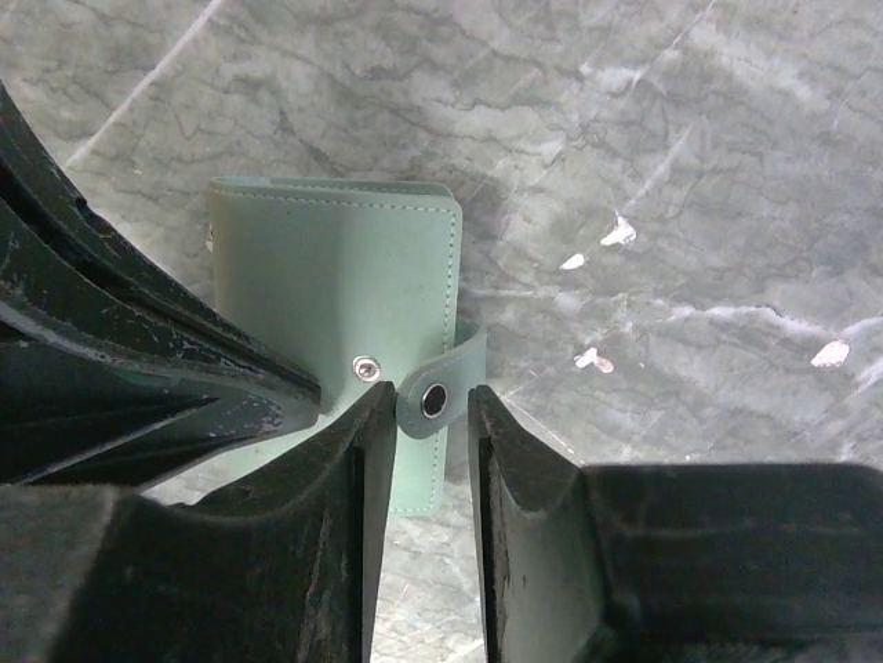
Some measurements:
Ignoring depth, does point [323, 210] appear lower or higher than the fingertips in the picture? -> higher
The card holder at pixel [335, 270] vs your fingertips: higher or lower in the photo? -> higher
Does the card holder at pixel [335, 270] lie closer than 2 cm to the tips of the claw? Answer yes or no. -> no
